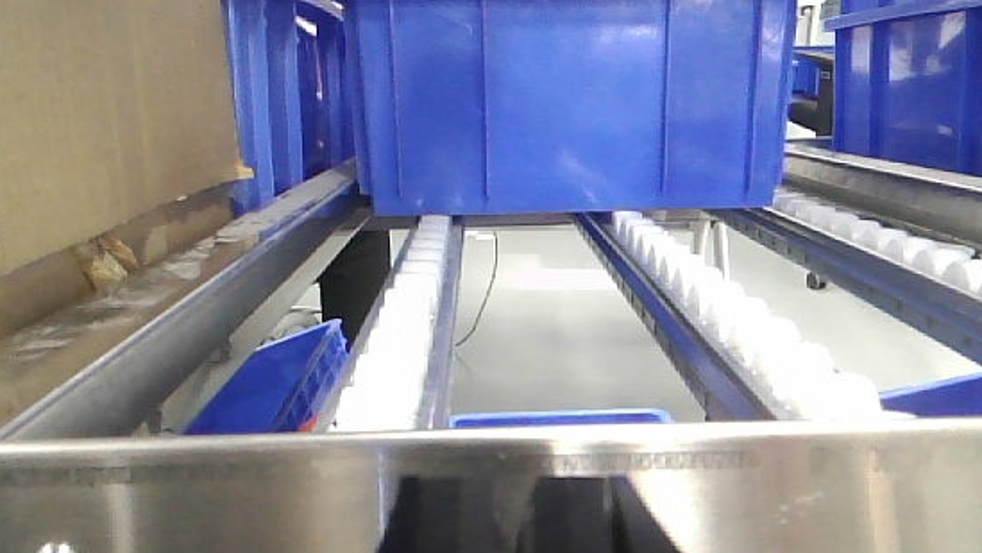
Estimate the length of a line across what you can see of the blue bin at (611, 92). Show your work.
Real size: about 33.4 cm
Edges: (354, 96), (789, 90)
Size in pixels = sqrt((789 - 354)^2 + (96 - 90)^2) = 435 px
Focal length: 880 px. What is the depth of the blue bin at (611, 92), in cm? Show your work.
Distance from the camera = focal length * real size / size in pixels = 880 * 33.4 / 435 = 67.6 cm
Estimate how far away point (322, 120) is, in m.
0.817
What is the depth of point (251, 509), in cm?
16.7
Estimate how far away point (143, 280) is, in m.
0.377
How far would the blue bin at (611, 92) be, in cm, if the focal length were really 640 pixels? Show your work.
Distance from the camera = focal length * real size / size in pixels = 640 * 33.4 / 435 = 49.1 cm
